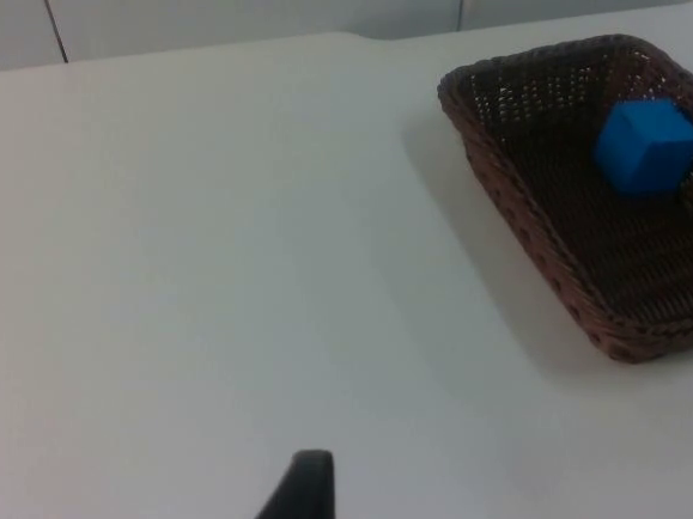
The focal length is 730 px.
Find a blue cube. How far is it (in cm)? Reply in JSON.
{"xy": [649, 144], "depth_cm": 52.8}
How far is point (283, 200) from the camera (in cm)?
58.3
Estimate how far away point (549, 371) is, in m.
0.48
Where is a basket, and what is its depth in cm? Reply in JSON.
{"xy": [505, 177], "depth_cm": 50.4}
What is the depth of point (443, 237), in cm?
55.8
